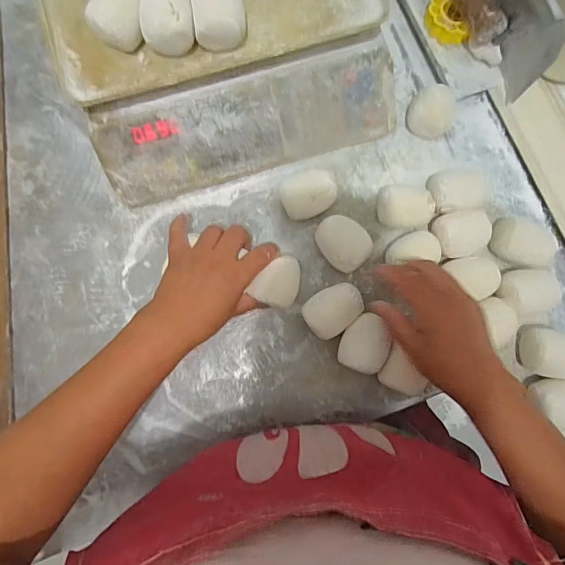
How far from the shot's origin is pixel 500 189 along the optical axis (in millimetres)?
467

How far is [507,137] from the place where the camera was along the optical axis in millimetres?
471

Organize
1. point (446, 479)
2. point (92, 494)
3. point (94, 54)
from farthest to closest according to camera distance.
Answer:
point (92, 494), point (94, 54), point (446, 479)

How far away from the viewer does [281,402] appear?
44.4cm

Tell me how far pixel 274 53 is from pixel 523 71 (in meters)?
0.29

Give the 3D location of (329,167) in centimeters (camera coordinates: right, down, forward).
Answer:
(5.7, -13.9, 47.0)

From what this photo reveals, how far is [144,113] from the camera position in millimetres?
409

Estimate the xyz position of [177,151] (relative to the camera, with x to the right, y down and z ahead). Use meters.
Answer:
(-0.115, -0.145, 0.437)

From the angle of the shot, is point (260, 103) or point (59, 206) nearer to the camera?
point (260, 103)

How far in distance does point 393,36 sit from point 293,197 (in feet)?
0.89

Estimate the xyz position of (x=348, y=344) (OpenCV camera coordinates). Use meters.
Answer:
(0.070, 0.063, 0.415)

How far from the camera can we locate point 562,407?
1.304 feet

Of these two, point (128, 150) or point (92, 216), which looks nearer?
point (128, 150)

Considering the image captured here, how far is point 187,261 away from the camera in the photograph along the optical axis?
0.39 meters

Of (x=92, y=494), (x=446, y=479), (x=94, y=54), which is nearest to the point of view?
(x=446, y=479)

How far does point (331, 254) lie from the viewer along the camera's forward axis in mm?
427

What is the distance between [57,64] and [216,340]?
12.56 inches

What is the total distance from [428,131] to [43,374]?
20.16 inches

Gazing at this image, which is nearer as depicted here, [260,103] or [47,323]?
[260,103]

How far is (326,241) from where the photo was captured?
0.42 m

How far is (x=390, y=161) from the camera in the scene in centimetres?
47.2

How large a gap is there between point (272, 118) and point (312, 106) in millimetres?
46

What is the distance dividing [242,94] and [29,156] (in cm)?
27.5
